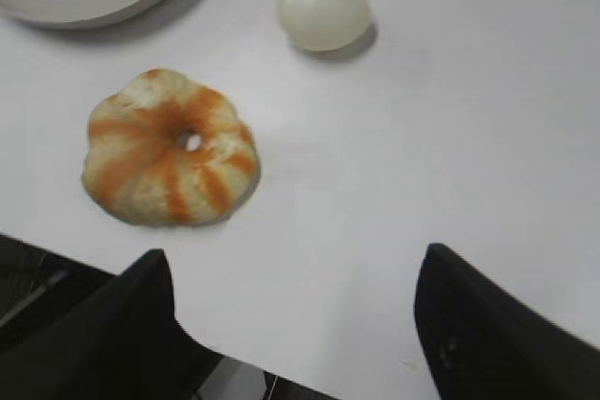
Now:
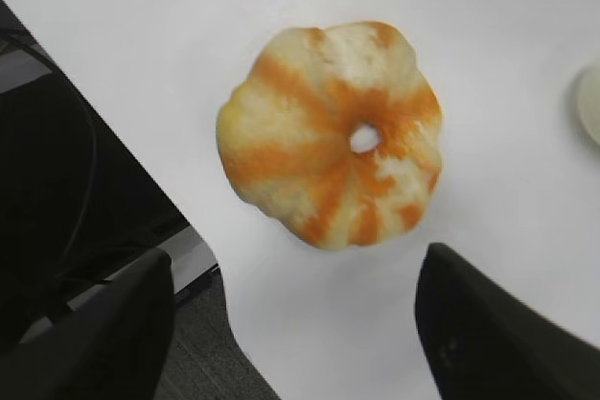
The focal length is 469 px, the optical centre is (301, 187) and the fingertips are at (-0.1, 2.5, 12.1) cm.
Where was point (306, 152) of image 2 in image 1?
[134, 154]
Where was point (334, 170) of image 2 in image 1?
[163, 157]
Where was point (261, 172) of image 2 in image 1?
[114, 183]
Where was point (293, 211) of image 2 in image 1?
[155, 200]
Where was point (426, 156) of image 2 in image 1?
[228, 123]
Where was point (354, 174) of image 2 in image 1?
[180, 155]
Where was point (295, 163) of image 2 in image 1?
[131, 164]
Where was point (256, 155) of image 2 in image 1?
[105, 175]
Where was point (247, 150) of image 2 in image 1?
[98, 176]
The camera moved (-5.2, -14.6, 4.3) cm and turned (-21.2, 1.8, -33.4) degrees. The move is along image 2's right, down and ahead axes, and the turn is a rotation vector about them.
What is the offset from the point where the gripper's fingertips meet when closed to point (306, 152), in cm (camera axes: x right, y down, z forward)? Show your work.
In image 1: (134, 154)
Lens distortion: small
Corrected for the turn = (134, 154) rotated by (21.2, -1.8, 33.4) degrees = (201, -136)
Parallax in y = -136 - 152 = -288 px
Pixels from centre = -136 - 187 = -323 px
Depth = (focal length * move down - pixels from centre * move ahead) / parallax = (469 * (-14.6) - (-323) * 4.3) / (-288) = (-6847.4 - (-1388.9)) / (-288) = -5458.5 / (-288) = 19.0 cm
Right of the camera = (x - centre x) * depth / focal length = (306 - 301) * 19.0 / 469 = 0.2 cm
Down from the camera = (y - centre y) * depth / focal length = (152 - 187) * 19.0 / 469 = -1.4 cm
From the fingertips = (right, down, depth) - fingertips = (0.2, -1.4, 19.0) - (-0.1, 2.5, 12.1) = (0.3, -3.9, 6.9) cm
Between the fingers? no
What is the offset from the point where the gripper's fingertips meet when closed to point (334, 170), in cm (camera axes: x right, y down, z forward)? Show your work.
In image 1: (163, 157)
Lens distortion: small
Corrected for the turn = (163, 157) rotated by (21.2, -1.8, 33.4) degrees = (228, -111)
Parallax in y = -111 - 170 = -281 px
Pixels from centre = -111 - 187 = -298 px
Depth = (focal length * move down - pixels from centre * move ahead) / parallax = (469 * (-14.6) - (-298) * 4.3) / (-281) = (-6847.4 - (-1281.4)) / (-281) = -5566 / (-281) = 19.8 cm
Right of the camera = (x - centre x) * depth / focal length = (334 - 301) * 19.8 / 469 = 1.4 cm
Down from the camera = (y - centre y) * depth / focal length = (170 - 187) * 19.8 / 469 = -0.7 cm
From the fingertips = (right, down, depth) - fingertips = (1.4, -0.7, 19.8) - (-0.1, 2.5, 12.1) = (1.5, -3.2, 7.7) cm
Between the fingers? no
